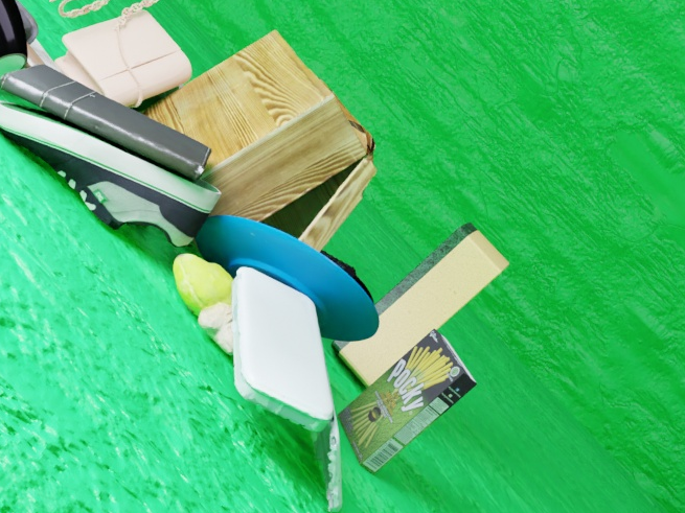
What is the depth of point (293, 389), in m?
0.851
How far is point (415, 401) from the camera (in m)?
1.024
